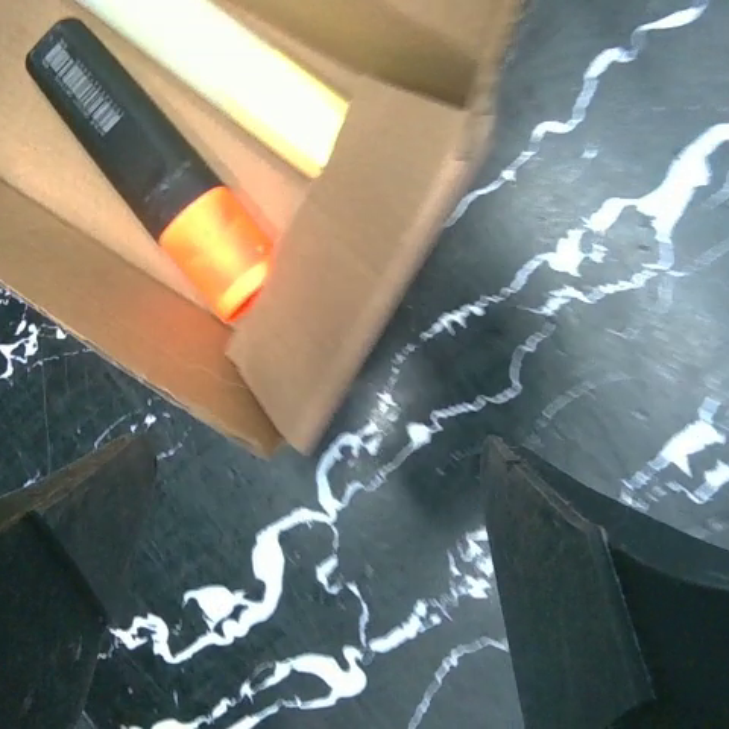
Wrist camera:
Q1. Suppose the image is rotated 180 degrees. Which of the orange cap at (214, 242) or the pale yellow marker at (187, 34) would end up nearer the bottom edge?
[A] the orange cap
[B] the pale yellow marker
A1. B

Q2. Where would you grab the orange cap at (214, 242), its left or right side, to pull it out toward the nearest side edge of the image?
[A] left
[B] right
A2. A

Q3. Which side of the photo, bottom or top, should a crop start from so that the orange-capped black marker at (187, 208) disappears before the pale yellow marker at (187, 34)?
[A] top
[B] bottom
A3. B

